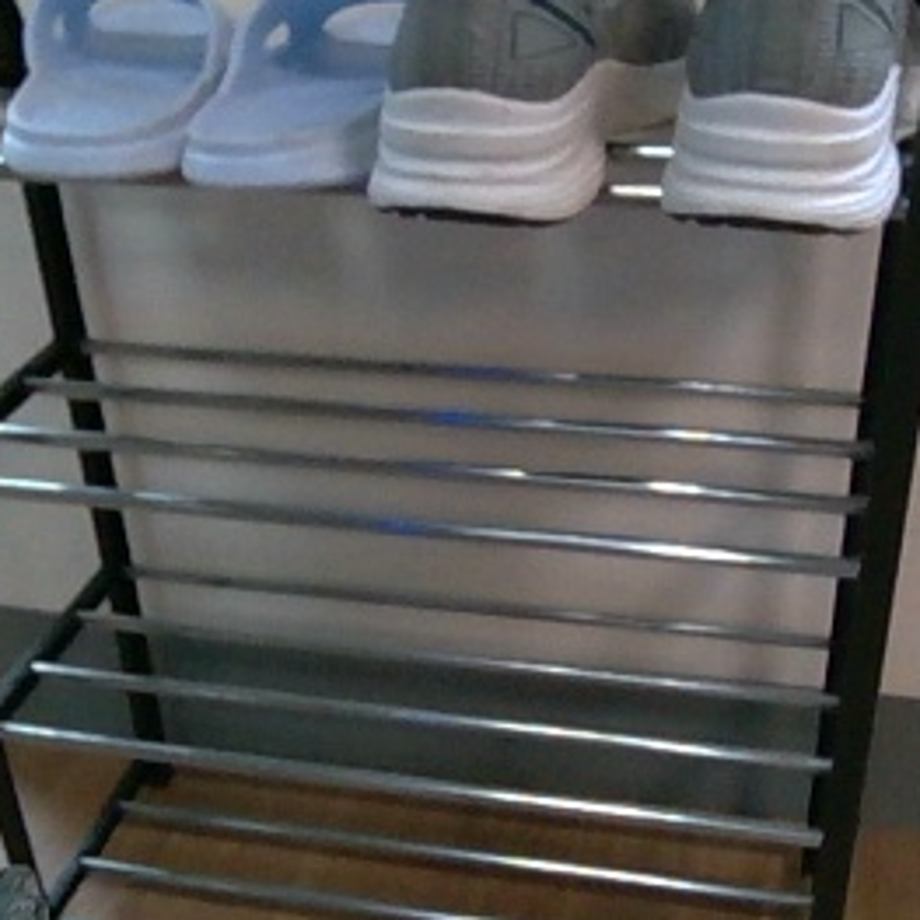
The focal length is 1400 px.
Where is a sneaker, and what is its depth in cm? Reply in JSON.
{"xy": [785, 127], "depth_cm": 50.2}
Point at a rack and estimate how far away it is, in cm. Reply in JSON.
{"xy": [687, 904], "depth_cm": 92.4}
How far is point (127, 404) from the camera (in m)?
0.889
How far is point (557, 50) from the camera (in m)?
0.516
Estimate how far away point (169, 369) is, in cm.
87.0
